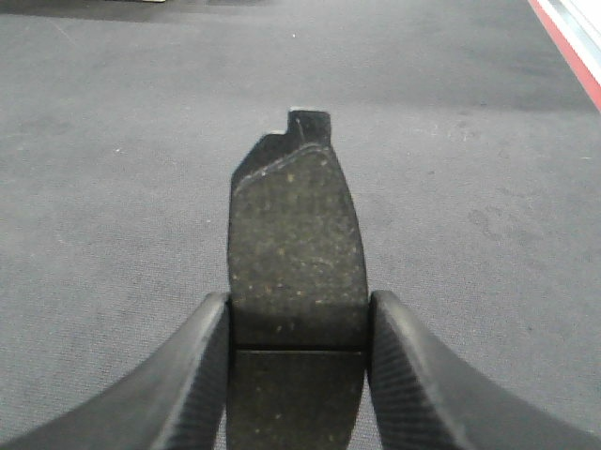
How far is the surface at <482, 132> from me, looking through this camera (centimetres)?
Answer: Approx. 61.1cm.
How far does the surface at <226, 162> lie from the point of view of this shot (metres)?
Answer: Approx. 0.560m.
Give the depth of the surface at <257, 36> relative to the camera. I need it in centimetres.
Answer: Approx. 85.8cm.
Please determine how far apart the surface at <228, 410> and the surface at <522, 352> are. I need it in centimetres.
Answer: Approx. 31.4cm.
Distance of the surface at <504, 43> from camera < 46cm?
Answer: No.
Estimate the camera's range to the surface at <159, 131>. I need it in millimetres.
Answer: Approx. 611mm.
